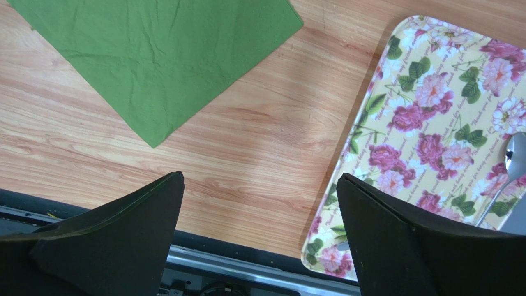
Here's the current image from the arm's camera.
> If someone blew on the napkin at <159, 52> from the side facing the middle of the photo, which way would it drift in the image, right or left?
left
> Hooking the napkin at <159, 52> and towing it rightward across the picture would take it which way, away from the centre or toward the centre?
toward the centre
